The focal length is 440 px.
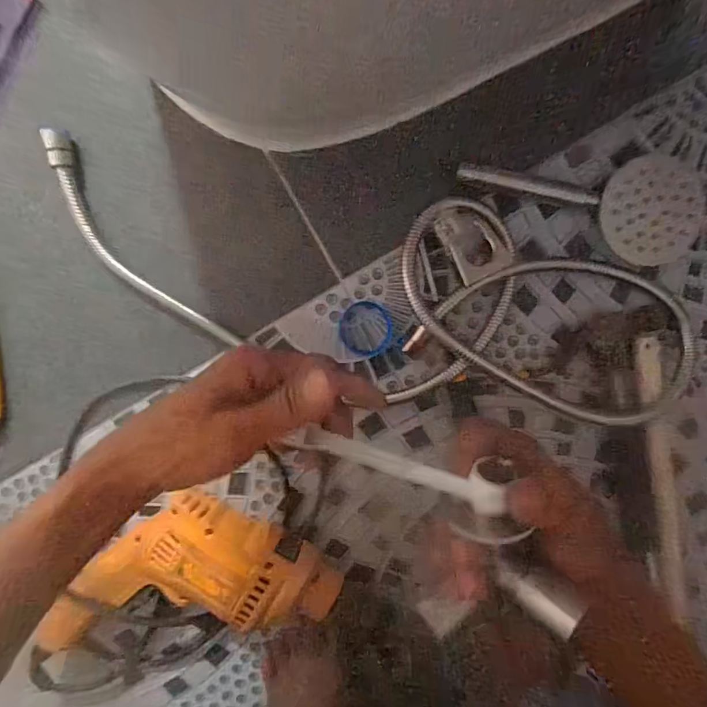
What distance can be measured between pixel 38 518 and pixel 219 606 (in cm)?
20.9

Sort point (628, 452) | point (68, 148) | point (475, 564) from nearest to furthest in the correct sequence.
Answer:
1. point (475, 564)
2. point (68, 148)
3. point (628, 452)

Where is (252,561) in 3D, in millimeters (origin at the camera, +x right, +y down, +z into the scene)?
(-85, 174, 365)

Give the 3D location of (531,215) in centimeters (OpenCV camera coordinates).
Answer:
(16.2, -12.5, 39.8)

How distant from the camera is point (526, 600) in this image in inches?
8.44

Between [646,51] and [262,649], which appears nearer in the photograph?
[646,51]

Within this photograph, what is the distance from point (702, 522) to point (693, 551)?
30mm

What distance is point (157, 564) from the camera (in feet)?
1.219

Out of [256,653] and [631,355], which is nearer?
[631,355]

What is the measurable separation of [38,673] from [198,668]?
0.469 ft

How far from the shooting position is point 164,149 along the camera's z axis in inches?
15.49

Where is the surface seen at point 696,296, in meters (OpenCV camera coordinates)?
(0.320, -0.053, 0.408)

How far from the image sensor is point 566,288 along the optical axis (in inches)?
15.95

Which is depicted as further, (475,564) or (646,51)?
(646,51)

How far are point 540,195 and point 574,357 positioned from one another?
0.497ft

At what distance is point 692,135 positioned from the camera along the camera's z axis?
0.392 meters

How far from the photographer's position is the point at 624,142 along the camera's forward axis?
15.37 inches

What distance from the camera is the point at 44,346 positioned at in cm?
40.1

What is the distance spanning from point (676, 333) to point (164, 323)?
1.502 feet

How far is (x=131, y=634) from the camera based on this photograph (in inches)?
16.93

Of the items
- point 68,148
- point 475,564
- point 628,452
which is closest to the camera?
point 475,564

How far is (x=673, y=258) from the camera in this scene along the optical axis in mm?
391

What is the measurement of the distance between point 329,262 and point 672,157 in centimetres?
31.7
